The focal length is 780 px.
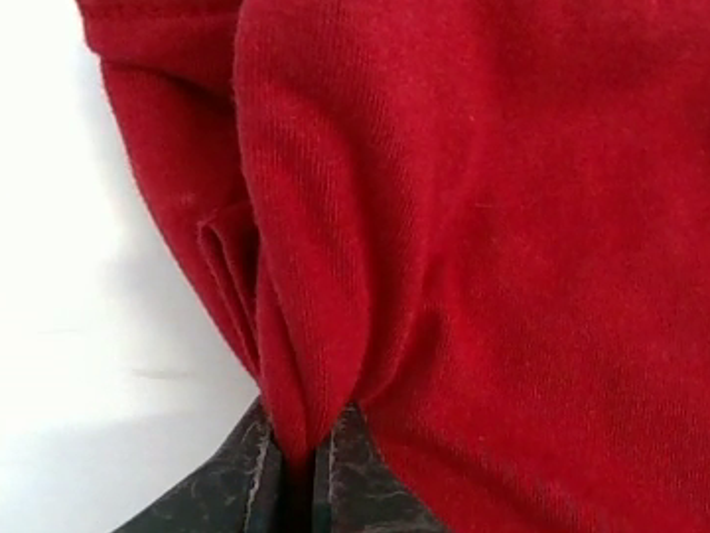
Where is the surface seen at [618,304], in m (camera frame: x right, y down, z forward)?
(0.054, 0.008, 0.160)

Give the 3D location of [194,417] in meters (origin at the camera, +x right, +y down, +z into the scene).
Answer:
(-0.033, 0.031, 0.157)

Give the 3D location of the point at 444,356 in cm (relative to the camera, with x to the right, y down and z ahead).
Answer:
(1.7, 1.7, 14.4)

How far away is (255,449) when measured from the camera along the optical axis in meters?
0.112

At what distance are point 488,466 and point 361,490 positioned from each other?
0.052 meters

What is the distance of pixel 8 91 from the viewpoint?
166 mm

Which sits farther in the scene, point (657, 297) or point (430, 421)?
point (657, 297)

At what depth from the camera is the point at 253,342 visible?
13.2 centimetres

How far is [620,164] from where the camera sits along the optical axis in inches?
6.62

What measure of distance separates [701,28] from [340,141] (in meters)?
0.095

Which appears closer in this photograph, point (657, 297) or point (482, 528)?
point (482, 528)

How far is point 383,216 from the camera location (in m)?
0.125

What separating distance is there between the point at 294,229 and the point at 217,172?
0.105ft

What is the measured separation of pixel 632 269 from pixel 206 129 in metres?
0.091

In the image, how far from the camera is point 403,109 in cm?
12.3

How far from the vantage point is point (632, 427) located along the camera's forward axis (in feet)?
0.499

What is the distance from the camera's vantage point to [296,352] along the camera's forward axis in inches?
4.59

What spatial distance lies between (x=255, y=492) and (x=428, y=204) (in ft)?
0.200

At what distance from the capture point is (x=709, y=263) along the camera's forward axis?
168 millimetres

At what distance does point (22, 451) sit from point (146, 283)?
0.140ft

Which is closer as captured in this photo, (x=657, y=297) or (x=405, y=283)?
(x=405, y=283)
